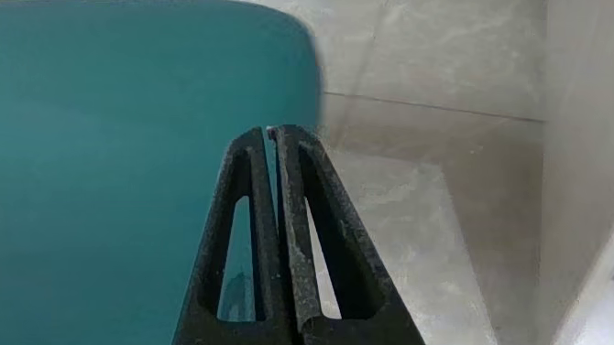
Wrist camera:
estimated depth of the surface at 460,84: 1.230m
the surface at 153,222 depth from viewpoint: 0.221m
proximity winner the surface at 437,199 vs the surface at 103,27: the surface at 103,27
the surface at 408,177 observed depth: 1.064m
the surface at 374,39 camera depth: 1.353m
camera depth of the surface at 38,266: 0.208m
